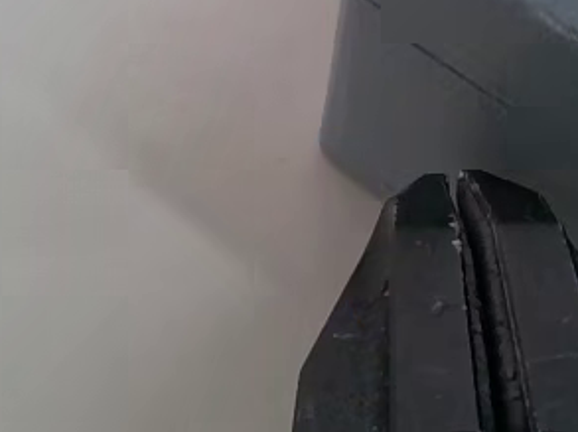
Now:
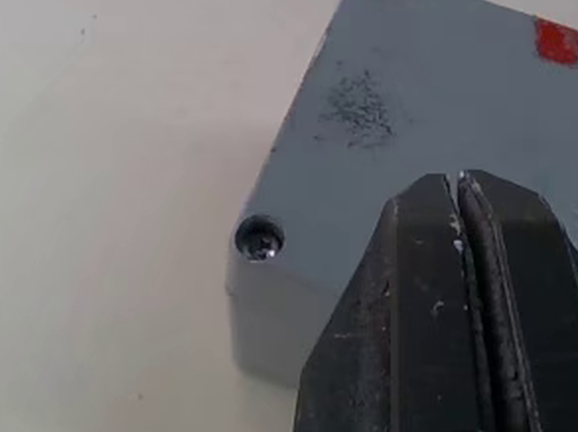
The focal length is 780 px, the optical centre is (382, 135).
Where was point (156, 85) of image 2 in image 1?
out of view
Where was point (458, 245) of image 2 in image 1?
on the gripper
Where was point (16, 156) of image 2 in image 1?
out of view
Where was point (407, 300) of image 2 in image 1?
on the gripper
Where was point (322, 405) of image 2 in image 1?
on the gripper
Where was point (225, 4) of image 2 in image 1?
out of view
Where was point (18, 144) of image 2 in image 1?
out of view
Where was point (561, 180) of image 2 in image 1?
out of view
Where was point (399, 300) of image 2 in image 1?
on the gripper
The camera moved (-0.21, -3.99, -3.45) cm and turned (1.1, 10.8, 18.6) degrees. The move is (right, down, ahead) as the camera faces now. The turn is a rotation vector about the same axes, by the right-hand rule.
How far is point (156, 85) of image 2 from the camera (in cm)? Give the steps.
In image 1: out of view, so can't triangulate
Estimated depth ≈ 19.8 cm
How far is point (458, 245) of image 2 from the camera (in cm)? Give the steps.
In image 1: it moves with the camera, so can't triangulate
Estimated depth ≈ 7.4 cm
